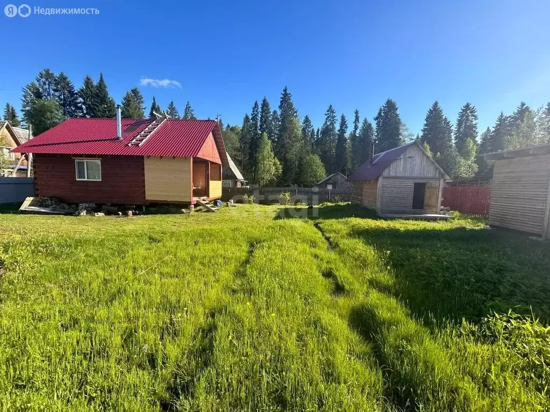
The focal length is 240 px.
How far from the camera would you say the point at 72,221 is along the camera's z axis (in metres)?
10.8

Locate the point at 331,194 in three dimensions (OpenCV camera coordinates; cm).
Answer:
(675, -138, 2811)

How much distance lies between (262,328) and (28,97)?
75.4 metres

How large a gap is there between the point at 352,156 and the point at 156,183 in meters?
52.4

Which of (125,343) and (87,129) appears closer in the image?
(125,343)

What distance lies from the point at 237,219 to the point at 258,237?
15.9 ft

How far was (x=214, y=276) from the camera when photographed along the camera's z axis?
194 inches

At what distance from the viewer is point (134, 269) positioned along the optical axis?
16.9 feet

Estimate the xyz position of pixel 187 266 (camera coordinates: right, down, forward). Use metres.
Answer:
(-1.99, 1.38, 5.34)

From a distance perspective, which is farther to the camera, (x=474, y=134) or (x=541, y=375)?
(x=474, y=134)

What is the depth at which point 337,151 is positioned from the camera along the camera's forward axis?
58.9m

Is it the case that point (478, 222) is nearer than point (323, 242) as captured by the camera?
No

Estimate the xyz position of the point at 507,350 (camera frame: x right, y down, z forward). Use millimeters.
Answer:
(2645, 1648, 2688)

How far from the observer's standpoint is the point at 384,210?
16531 mm

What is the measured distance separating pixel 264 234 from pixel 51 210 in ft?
41.9

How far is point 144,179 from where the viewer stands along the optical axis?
45.5 ft

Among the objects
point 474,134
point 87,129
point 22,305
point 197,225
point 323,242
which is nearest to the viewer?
point 22,305

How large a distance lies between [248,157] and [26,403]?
53607 millimetres

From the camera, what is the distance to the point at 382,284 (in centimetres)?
473

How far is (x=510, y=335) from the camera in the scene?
3.05m

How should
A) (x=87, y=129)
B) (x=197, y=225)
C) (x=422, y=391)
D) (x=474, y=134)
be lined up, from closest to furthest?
(x=422, y=391), (x=197, y=225), (x=87, y=129), (x=474, y=134)

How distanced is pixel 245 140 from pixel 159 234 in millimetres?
52209

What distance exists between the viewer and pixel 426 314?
143 inches
